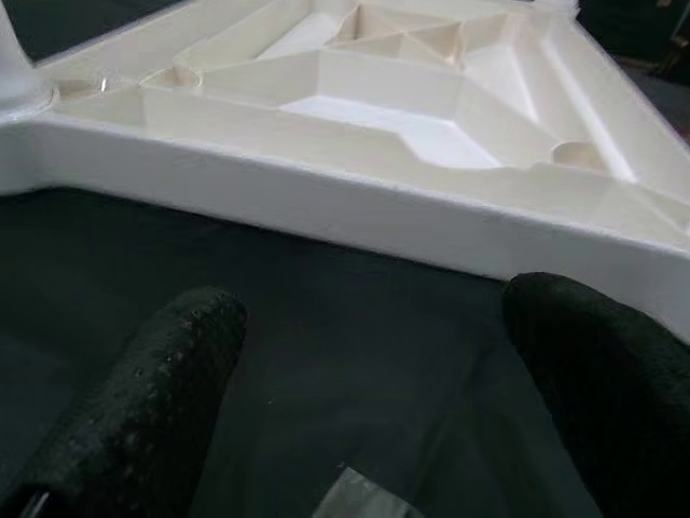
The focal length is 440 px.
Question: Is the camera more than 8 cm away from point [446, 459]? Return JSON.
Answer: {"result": true}

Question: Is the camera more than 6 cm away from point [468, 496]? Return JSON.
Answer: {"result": true}

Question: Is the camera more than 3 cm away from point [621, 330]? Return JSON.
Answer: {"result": true}

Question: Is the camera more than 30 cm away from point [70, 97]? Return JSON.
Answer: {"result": false}

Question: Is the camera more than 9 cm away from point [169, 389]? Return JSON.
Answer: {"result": false}

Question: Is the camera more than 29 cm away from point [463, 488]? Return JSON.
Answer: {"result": false}

